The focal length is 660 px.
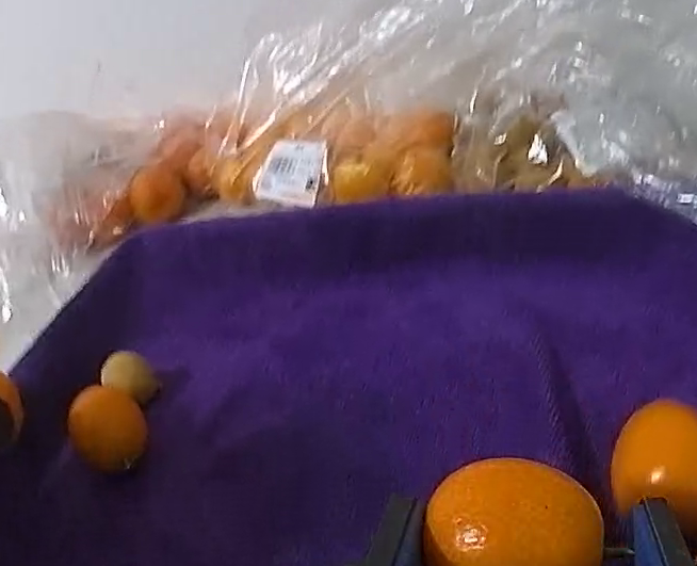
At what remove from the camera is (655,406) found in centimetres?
15.4

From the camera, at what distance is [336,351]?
260 mm

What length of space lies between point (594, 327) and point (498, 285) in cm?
4.8

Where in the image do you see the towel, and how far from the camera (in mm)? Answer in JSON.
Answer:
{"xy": [410, 317], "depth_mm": 262}

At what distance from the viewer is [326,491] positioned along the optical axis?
20.1 cm

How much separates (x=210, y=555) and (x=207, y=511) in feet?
0.062

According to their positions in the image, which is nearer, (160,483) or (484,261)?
(160,483)

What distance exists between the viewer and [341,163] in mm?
352

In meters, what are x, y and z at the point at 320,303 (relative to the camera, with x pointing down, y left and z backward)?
(0.009, 0.013, -0.293)

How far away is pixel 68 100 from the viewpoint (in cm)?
56.5

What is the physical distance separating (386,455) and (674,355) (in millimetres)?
102

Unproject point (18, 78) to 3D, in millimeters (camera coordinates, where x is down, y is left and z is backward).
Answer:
(-201, 337, -570)

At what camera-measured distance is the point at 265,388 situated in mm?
255

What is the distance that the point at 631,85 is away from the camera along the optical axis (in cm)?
25.1

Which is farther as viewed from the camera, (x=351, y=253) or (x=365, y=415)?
(x=351, y=253)

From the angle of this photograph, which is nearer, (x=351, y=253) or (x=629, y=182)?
(x=629, y=182)

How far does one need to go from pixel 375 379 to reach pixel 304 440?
0.035 meters

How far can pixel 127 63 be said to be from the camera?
0.514 meters
